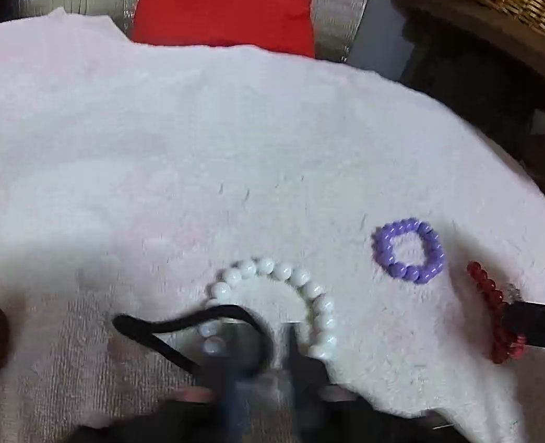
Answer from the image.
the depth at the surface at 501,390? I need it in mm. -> 136 millimetres.
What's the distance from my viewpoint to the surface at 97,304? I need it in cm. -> 13.1 centimetres.
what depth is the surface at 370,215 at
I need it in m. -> 0.214 metres.
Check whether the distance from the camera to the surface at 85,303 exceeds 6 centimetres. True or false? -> True.
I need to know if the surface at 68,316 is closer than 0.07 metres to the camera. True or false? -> False.
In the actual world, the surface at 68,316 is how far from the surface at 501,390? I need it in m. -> 0.242 metres.
